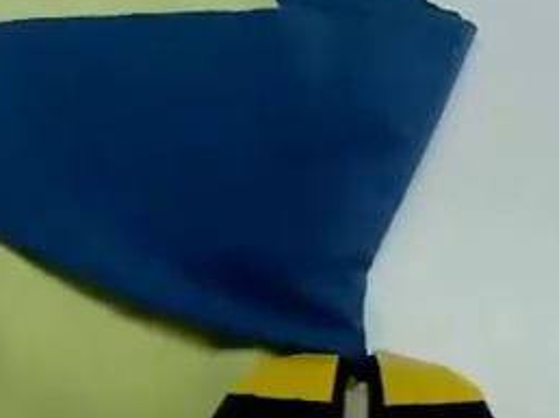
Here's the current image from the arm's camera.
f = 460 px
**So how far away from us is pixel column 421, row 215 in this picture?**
14 cm

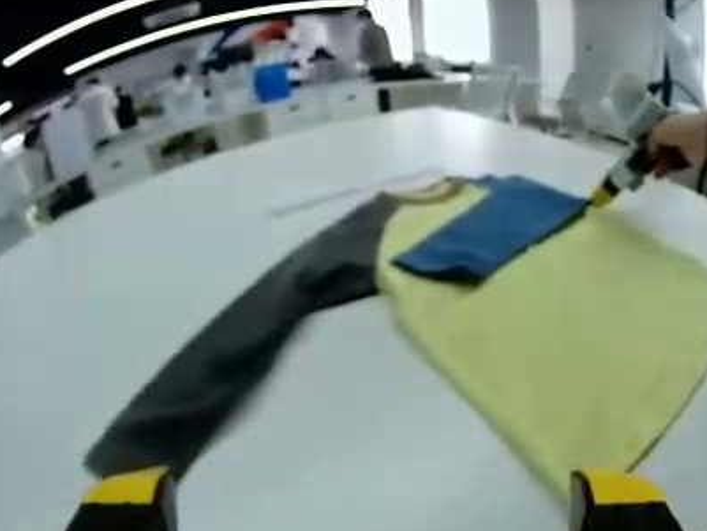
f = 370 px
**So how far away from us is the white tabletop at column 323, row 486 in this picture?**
18 cm

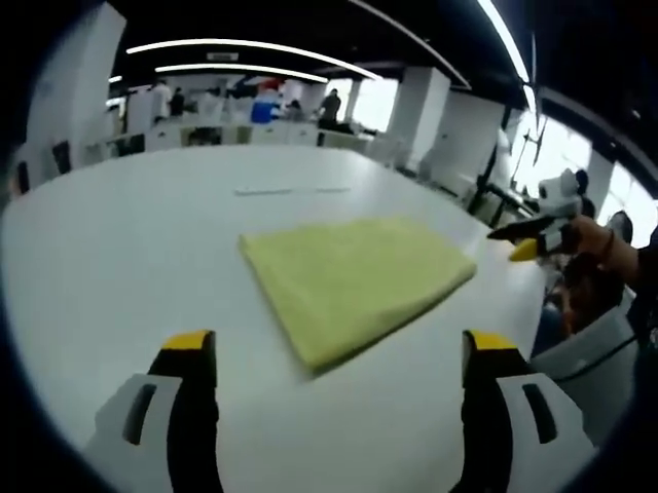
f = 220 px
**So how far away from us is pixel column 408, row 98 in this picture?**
367 cm

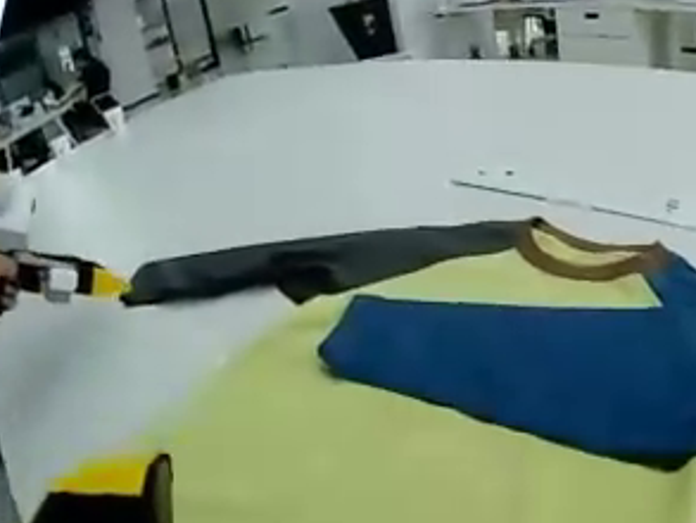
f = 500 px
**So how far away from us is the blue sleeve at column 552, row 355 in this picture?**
31 cm

